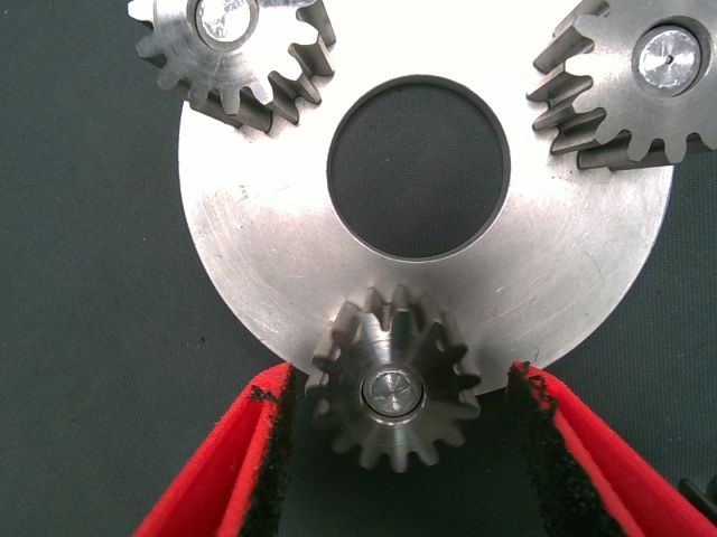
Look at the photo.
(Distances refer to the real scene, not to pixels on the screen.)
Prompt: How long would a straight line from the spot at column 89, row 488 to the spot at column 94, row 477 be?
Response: About 6 millimetres.

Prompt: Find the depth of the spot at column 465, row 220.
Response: About 124 millimetres.

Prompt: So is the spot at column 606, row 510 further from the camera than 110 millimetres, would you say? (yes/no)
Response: No.

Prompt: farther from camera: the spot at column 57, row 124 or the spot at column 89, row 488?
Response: The spot at column 89, row 488.

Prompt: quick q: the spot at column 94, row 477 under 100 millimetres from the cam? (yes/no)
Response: No.

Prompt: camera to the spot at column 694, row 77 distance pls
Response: About 86 millimetres.

